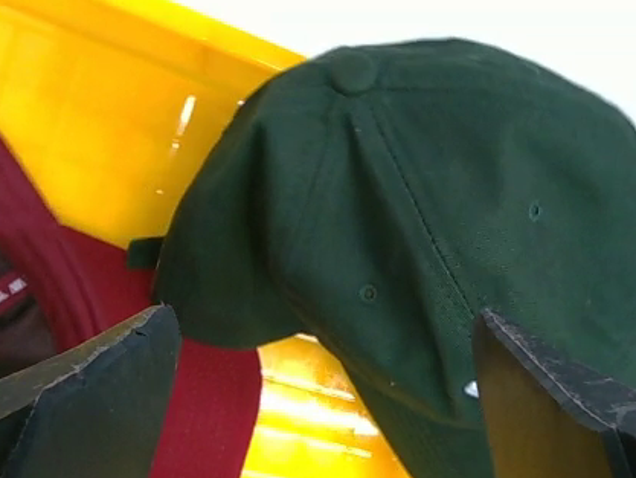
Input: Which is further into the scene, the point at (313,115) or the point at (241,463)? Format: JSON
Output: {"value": "point at (241,463)"}
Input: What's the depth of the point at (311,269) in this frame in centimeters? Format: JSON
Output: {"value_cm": 20.3}
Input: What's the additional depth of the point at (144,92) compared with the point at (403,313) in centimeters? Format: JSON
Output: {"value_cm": 9.5}
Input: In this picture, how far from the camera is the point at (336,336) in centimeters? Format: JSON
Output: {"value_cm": 21.0}
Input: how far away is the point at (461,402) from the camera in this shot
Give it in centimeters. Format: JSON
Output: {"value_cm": 20.4}
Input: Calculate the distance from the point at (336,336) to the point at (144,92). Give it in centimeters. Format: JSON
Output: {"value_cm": 16.5}
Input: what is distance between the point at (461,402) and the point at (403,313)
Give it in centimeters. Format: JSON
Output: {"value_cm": 3.7}
